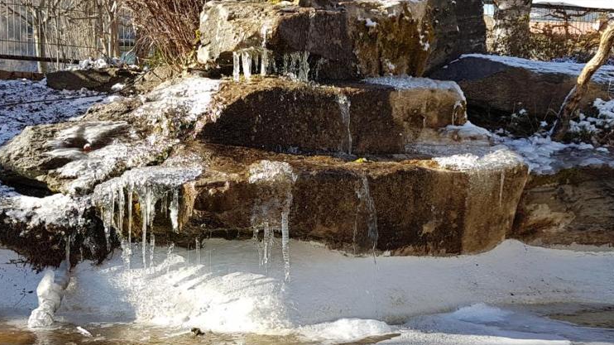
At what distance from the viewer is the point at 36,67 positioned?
11285 millimetres

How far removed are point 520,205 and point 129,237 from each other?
9.32ft

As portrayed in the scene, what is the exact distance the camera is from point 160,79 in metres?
7.40

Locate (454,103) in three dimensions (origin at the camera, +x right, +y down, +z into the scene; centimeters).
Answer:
(123, -57, 596)

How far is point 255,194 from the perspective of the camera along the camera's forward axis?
4398mm

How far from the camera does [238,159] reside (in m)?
4.82

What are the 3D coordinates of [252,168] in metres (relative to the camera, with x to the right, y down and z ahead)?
(-0.34, -0.02, 4.52)

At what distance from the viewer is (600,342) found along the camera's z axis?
168 inches

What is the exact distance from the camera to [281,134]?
5.30 m

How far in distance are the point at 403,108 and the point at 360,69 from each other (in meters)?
0.61

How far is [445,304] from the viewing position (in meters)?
4.93

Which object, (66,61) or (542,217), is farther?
(66,61)

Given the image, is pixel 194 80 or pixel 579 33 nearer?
pixel 194 80

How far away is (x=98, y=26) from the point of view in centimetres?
1349

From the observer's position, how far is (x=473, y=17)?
25.7ft

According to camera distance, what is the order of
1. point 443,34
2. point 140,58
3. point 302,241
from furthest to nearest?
1. point 140,58
2. point 443,34
3. point 302,241

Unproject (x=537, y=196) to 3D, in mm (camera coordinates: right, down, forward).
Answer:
(1750, 183, 5403)

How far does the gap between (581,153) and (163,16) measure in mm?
4293

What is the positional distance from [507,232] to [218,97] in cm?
236

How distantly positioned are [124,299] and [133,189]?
76 cm

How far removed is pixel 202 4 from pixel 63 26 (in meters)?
10.8

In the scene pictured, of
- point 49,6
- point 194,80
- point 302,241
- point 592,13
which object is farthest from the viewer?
point 49,6

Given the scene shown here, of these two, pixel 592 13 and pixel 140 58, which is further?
pixel 592 13
